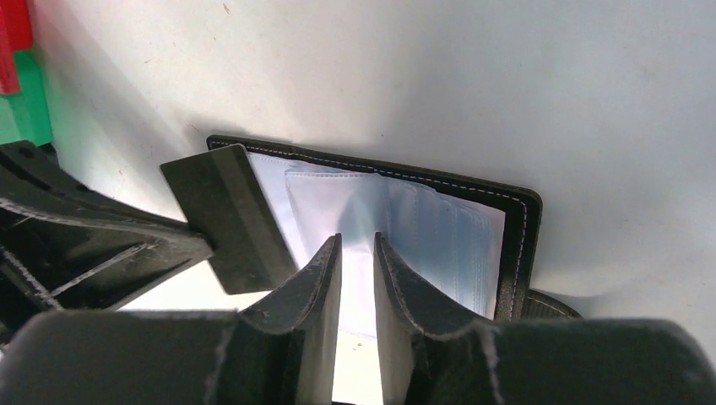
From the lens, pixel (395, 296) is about 9 cm away.
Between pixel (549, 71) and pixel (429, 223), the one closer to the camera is pixel (549, 71).
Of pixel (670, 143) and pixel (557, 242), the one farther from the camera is pixel (557, 242).
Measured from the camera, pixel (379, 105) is 12 cm away.
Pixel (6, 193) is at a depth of 17 cm.
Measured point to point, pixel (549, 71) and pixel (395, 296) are 7 cm apart.
